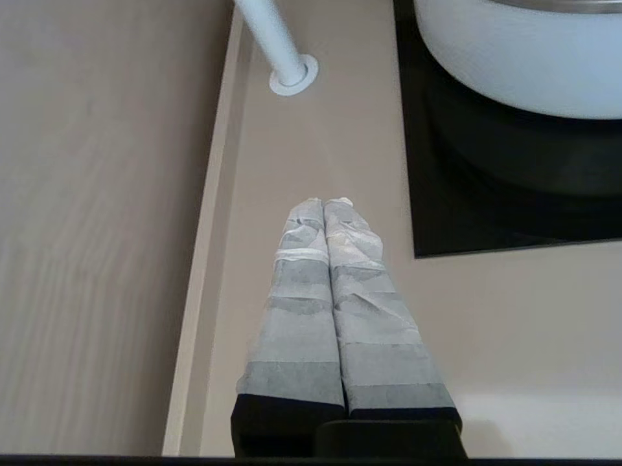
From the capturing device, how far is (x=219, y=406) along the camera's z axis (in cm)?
33.1

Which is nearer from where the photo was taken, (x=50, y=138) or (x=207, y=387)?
(x=50, y=138)

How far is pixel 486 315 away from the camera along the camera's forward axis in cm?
29.7

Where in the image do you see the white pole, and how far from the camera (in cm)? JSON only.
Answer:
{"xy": [273, 32], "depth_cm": 40.5}

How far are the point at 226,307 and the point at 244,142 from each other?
179 mm

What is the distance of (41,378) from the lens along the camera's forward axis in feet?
0.908

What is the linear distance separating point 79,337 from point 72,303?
2.6cm

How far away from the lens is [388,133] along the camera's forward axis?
389mm

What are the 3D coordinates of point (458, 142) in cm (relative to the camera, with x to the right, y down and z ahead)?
(12.3, -7.6, 36.1)

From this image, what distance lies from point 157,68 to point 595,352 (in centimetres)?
43.3

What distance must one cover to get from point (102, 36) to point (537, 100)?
357mm

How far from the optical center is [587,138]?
327 mm

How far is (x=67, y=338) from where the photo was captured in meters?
0.297

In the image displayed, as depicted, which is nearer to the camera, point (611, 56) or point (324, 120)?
point (611, 56)

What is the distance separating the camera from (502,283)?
11.89 inches

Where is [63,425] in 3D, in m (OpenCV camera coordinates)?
(-0.179, 0.140, 0.290)

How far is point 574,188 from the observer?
1.032 feet
